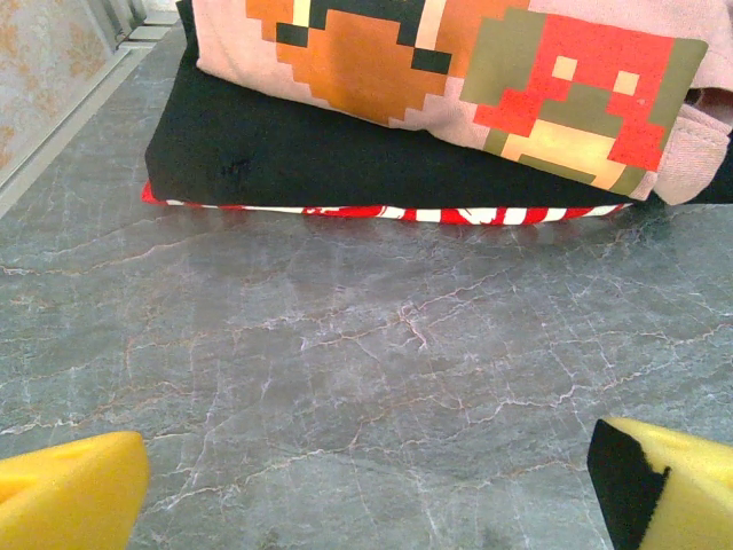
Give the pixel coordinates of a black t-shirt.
345,150
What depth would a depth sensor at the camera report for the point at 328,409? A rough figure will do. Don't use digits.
one hundred sixty-five millimetres
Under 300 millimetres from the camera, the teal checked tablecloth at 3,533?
teal checked tablecloth not found
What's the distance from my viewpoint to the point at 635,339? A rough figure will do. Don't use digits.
one hundred seventy-five millimetres
